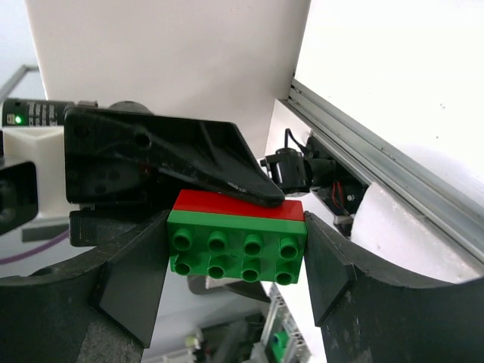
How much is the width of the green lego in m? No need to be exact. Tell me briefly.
I'd estimate 0.03 m.

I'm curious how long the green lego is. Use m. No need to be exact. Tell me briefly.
That's around 0.06 m.

